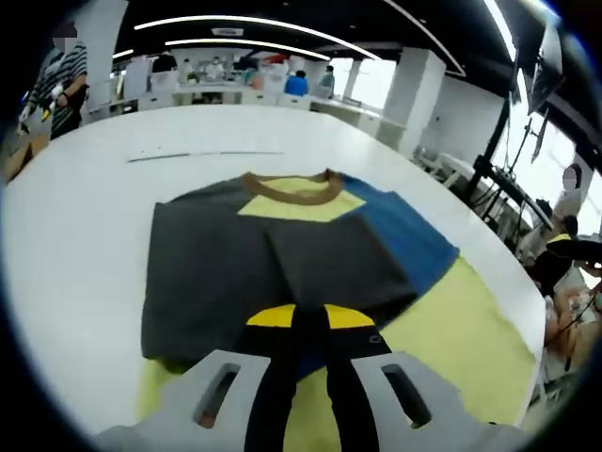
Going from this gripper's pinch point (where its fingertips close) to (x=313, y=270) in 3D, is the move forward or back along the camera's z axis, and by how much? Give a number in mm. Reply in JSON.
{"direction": "forward", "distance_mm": 26}

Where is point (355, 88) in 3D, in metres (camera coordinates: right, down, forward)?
(1.309, -3.849, 4.669)

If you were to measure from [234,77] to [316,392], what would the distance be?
20.304 feet

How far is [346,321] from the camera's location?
9.3cm

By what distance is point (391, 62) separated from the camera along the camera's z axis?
3.46 meters

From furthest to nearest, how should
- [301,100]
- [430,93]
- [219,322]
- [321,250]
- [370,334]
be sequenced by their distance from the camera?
[430,93], [301,100], [321,250], [219,322], [370,334]

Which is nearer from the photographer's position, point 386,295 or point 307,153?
point 386,295

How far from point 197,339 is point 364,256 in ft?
0.48

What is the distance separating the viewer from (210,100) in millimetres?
3496

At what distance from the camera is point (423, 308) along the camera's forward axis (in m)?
0.15

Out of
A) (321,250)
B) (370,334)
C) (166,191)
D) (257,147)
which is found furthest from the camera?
(257,147)

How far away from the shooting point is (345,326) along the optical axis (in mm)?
88

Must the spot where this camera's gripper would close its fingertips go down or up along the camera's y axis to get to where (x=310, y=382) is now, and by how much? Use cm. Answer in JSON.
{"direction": "down", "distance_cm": 4.2}

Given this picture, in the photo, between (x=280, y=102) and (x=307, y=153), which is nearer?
(x=307, y=153)

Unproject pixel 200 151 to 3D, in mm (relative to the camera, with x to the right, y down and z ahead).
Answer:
(-186, -122, 290)

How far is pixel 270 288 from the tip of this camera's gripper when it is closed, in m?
0.03

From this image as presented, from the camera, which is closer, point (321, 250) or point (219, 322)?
point (219, 322)

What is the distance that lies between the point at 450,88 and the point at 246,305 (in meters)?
5.06

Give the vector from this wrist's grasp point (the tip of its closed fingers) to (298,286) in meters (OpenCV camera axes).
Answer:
(-0.005, -0.005, 0.012)

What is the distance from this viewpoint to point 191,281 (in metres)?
0.12

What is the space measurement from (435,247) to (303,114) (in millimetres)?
744

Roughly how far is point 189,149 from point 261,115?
388mm

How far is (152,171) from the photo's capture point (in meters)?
0.21

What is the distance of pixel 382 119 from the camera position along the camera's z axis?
2655 millimetres

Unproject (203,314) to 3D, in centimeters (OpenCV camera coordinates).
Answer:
(-6.7, 5.7, 10.4)

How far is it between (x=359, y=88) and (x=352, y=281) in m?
5.93

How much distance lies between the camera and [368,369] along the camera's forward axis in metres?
0.05
